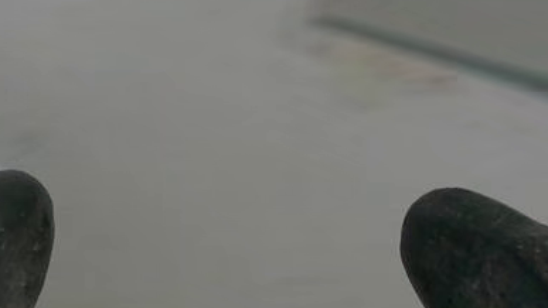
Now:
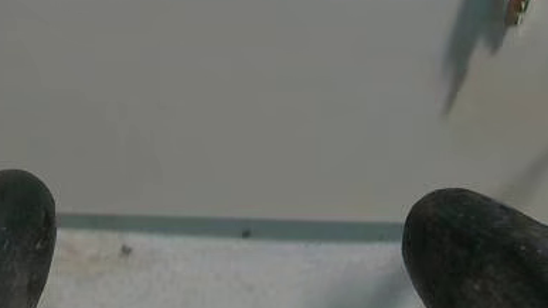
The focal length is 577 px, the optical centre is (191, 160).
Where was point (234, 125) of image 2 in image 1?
out of view
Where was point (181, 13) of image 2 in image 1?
out of view
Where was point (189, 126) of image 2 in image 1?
out of view
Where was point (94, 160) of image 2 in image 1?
[442, 9]
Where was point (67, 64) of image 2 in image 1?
out of view
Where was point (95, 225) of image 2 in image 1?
[425, 56]
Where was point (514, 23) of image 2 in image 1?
out of view
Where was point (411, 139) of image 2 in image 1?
out of view
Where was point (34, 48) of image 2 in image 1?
out of view
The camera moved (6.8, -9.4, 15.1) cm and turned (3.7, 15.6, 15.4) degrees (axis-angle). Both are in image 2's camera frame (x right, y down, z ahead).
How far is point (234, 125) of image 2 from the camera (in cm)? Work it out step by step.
Match in image 1: out of view, so can't triangulate
Depth by eye ≈ 23.5 cm
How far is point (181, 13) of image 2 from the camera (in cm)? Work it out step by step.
Match in image 1: out of view, so can't triangulate
Depth by eye ≈ 21.8 cm
